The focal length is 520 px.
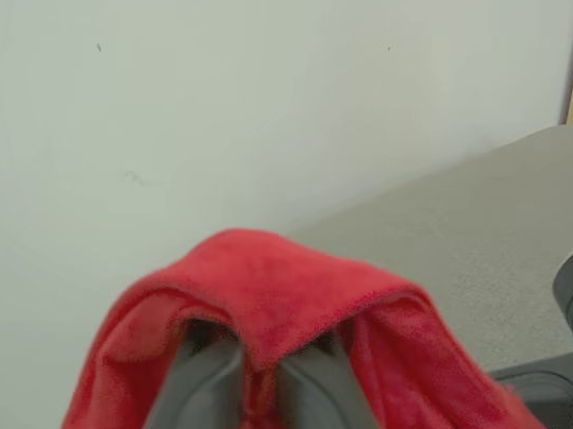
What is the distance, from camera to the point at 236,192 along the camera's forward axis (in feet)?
2.652

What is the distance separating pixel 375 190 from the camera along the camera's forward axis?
103.1 cm

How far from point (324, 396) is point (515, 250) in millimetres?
611

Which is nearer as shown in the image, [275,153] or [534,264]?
[534,264]

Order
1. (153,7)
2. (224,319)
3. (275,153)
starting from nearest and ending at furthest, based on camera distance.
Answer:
(224,319), (153,7), (275,153)

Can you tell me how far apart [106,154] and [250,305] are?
0.600 m

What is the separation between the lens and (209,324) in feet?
0.308

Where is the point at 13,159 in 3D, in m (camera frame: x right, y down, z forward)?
(-0.308, -0.062, 0.563)

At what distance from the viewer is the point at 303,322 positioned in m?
0.088

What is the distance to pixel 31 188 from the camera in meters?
0.584

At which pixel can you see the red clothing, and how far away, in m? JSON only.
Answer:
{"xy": [308, 287], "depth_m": 0.096}

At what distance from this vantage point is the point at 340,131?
3.086 ft

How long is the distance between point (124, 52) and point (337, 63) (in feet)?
1.282

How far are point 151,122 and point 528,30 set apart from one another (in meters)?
1.062

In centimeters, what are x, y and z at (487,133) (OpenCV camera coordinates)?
(49.2, -19.9, 132.3)

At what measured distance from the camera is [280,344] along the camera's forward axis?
8.4 centimetres

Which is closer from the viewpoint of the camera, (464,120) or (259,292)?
(259,292)

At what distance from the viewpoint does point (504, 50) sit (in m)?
1.275
